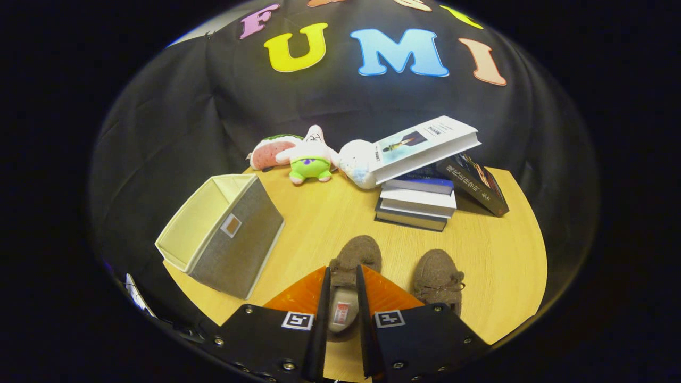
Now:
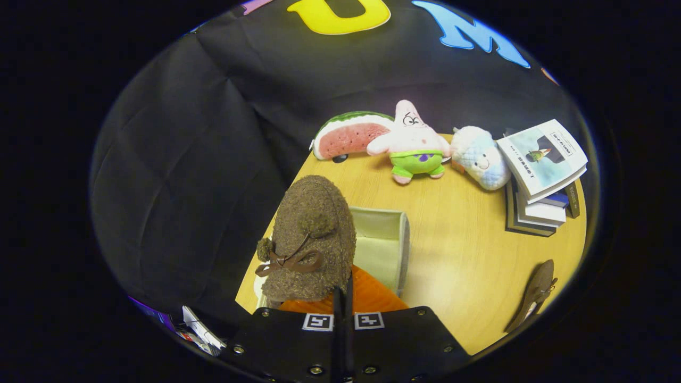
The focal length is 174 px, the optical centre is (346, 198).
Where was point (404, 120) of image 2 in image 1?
[307, 138]
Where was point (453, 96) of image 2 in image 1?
[361, 121]
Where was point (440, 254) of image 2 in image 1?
[303, 230]
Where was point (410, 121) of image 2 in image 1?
[311, 139]
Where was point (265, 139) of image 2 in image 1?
[226, 152]
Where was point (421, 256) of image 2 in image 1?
[288, 230]
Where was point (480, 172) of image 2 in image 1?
[351, 171]
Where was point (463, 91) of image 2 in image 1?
[370, 116]
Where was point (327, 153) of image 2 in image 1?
[257, 163]
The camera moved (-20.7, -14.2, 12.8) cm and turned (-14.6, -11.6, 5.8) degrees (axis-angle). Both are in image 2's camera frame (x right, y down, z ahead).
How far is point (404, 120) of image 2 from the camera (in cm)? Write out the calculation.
Same point in image 1: (307, 138)
Lens distortion: too large to triangulate
Depth ≈ 39.9 cm
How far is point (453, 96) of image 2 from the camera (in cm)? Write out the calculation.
Same point in image 1: (361, 121)
Lens distortion: too large to triangulate
Depth ≈ 38.3 cm
